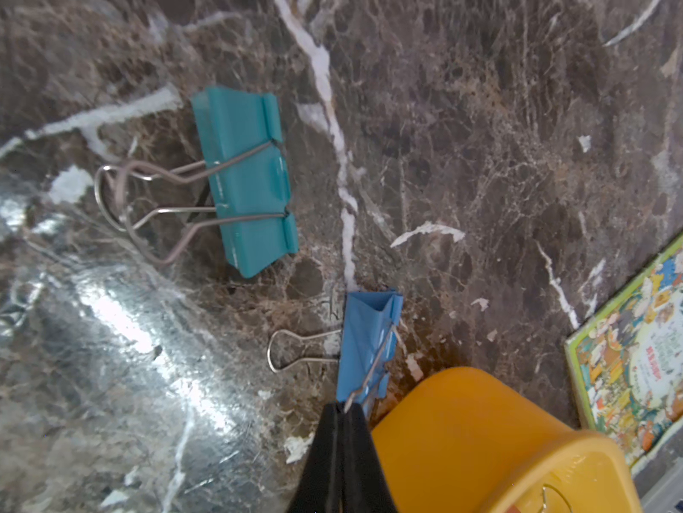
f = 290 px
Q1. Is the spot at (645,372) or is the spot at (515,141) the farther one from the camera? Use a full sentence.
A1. Between the spot at (645,372) and the spot at (515,141), the one lying at greater depth is the spot at (645,372).

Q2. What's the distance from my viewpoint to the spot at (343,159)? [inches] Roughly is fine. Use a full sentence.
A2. The distance from the camera to the spot at (343,159) is 4 inches.

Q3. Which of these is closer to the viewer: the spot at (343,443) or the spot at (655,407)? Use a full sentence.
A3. Looking at the spot at (343,443) and the spot at (655,407), the camera sits closer to the spot at (343,443).

